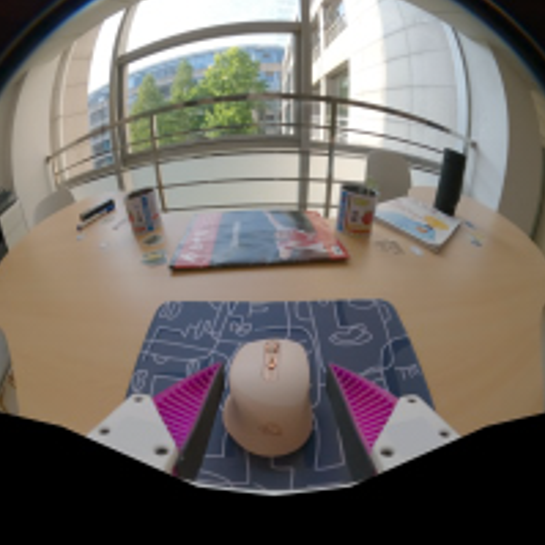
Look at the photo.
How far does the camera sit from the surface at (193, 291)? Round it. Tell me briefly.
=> 31 cm from the camera.
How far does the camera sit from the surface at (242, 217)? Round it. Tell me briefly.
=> 49 cm from the camera.
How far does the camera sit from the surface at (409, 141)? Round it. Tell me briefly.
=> 146 cm from the camera.
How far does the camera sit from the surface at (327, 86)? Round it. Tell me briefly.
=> 135 cm from the camera.
